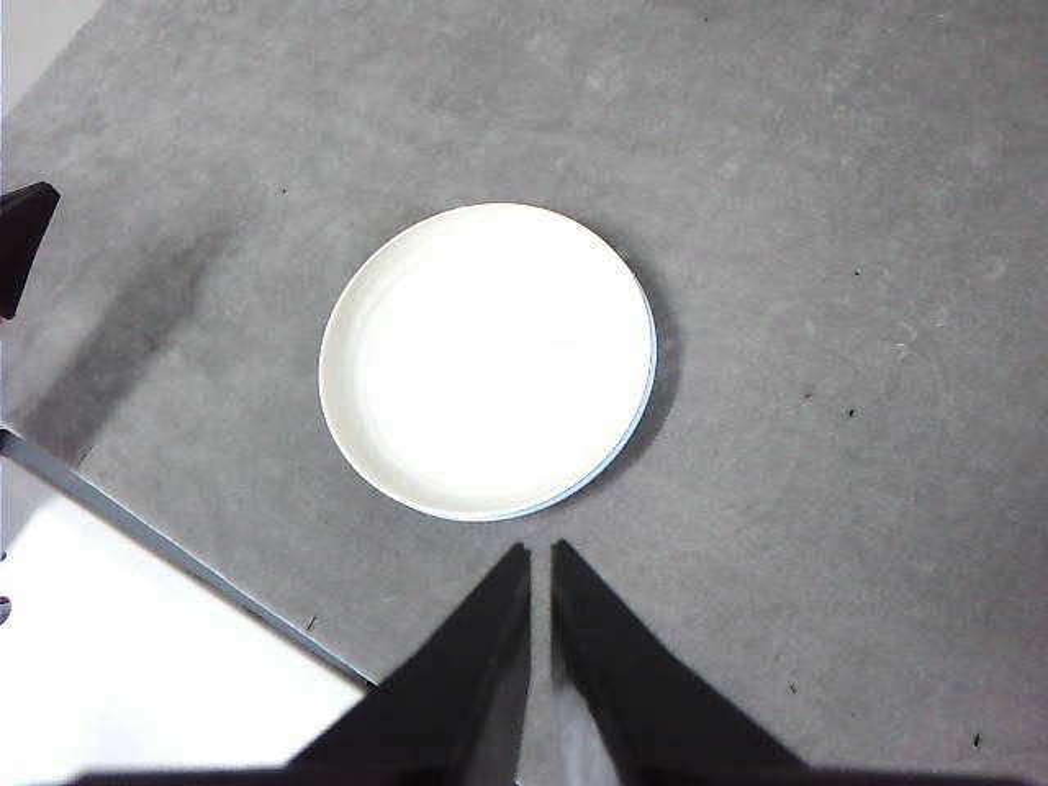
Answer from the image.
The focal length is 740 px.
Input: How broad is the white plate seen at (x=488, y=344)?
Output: 20.3 cm
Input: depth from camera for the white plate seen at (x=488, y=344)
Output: 47.1 cm
